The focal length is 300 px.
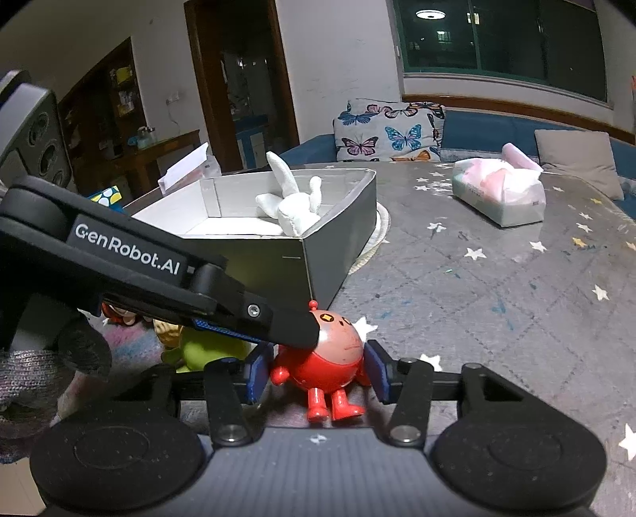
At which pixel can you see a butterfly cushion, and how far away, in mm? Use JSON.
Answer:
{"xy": [390, 131], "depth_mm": 1507}

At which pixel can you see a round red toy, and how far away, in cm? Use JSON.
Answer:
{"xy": [318, 358], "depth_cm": 13.0}

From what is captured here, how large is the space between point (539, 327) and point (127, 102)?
3.867m

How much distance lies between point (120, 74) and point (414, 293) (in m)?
3.745

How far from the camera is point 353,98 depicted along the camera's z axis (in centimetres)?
182.0

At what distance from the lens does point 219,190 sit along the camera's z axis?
1.399 feet

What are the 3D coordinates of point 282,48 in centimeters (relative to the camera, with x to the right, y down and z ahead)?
(-26.6, -167.8, 170.4)

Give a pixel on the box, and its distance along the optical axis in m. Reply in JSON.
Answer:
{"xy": [338, 223], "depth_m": 0.223}

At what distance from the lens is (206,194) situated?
0.439 metres

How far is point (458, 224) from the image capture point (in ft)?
1.083

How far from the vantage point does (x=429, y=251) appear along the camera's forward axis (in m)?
0.291

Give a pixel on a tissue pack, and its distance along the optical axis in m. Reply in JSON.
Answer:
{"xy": [501, 195], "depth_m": 0.292}

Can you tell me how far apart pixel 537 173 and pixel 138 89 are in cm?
339.9

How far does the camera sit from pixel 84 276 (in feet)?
0.224

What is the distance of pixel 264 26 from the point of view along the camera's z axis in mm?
2456

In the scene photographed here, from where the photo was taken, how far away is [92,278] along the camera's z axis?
0.227ft

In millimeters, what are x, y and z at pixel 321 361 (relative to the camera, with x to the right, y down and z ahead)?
(2, 39, 130)

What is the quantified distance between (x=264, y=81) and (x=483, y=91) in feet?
9.139

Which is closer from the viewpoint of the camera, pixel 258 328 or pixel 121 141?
pixel 258 328

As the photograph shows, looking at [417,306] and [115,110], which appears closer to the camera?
[417,306]

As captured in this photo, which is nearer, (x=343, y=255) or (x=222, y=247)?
(x=222, y=247)
